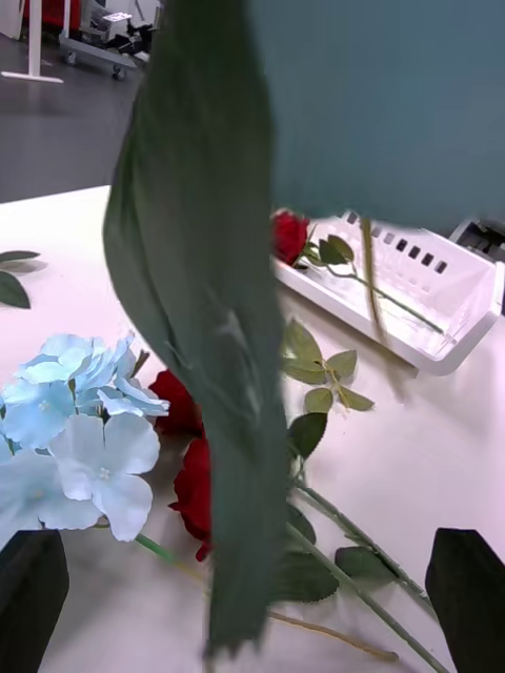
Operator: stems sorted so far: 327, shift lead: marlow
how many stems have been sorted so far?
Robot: 327 stems have been sorted so far.
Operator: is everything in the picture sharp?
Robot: no, the big things close to the camera at the top look blurry while the table behind is clearer.
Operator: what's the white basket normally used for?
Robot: it's normally used for holding and organizing small items.
Operator: Give me the depth of the red flowers at (198,472).
Robot: Approximately 0.26 m.
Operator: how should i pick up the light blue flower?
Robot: gently by the stem, without crushing the petals
Operator: Is point (77,299) out past 0.2 m from the camera? Write 1 for yes and 0 for no.
Robot: 1
